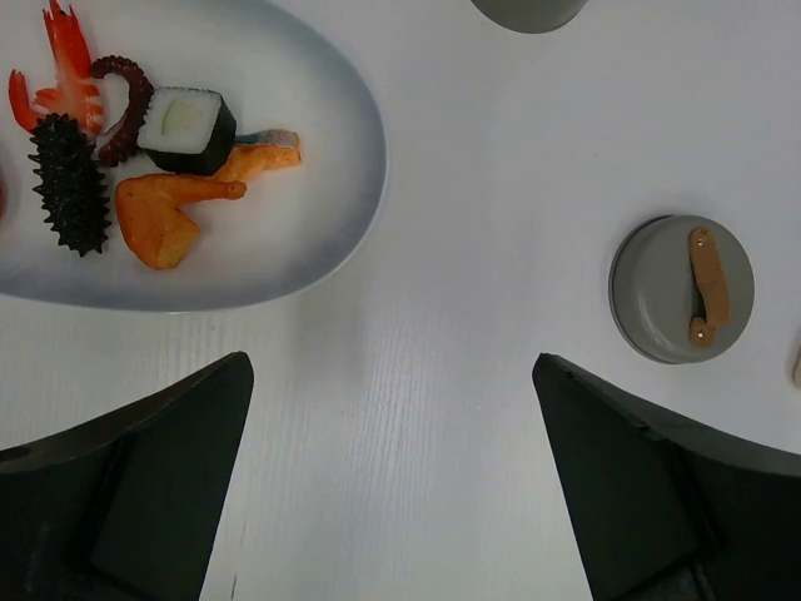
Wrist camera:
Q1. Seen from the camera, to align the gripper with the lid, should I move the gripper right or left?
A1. right

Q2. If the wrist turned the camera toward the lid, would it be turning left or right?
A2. right

